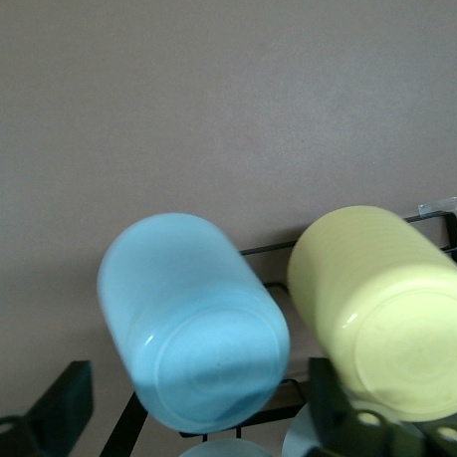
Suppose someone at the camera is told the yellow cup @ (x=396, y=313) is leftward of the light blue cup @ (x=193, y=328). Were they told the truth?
no
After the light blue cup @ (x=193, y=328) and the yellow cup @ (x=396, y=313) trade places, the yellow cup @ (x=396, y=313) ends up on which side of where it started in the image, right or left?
left
